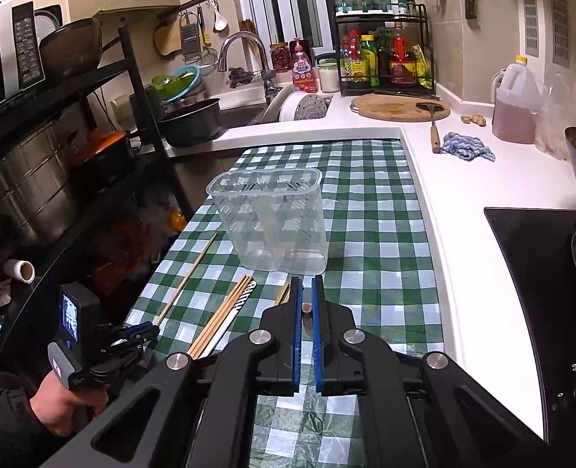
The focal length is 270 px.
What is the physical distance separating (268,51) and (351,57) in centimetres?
48.0

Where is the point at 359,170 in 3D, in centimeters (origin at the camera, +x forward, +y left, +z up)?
(60.3, -16.8, 15.0)

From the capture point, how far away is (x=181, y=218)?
1.05 m

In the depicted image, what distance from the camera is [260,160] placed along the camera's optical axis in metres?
0.75

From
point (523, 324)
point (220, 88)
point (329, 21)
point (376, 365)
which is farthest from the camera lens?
point (220, 88)

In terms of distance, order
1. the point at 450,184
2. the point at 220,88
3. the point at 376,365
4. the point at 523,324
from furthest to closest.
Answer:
the point at 220,88
the point at 450,184
the point at 523,324
the point at 376,365

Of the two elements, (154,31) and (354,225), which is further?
(154,31)

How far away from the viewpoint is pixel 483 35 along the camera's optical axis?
1.490ft

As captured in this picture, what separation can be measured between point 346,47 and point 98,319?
117.1 cm

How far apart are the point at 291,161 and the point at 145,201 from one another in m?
0.65

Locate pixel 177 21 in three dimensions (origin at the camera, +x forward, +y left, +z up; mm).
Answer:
(999, 620, 1120)

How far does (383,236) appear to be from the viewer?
1.405 feet

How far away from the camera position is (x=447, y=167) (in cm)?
45.9

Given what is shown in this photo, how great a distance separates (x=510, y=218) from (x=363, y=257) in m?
0.26

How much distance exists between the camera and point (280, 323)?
0.305ft

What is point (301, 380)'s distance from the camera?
0.28 metres

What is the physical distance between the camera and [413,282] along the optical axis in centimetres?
34.9

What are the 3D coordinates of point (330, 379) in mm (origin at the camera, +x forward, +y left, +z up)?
(67, -11, -42)

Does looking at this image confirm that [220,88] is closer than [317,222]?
No

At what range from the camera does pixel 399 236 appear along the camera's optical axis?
16.59 inches

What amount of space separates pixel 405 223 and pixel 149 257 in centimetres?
90.7

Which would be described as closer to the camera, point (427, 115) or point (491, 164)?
point (491, 164)

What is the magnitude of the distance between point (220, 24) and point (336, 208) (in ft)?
3.85
